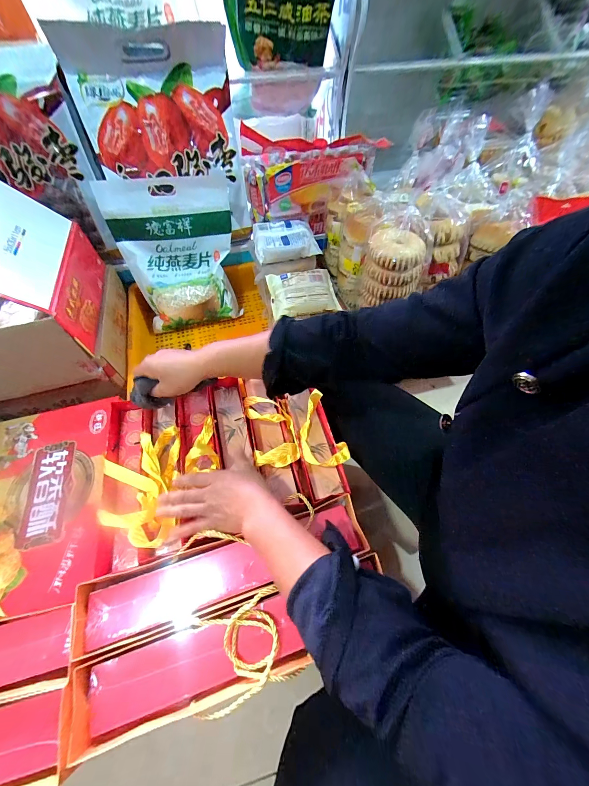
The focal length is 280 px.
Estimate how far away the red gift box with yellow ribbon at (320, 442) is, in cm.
50.6
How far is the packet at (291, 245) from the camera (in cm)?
71.9
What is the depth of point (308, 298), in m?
0.669
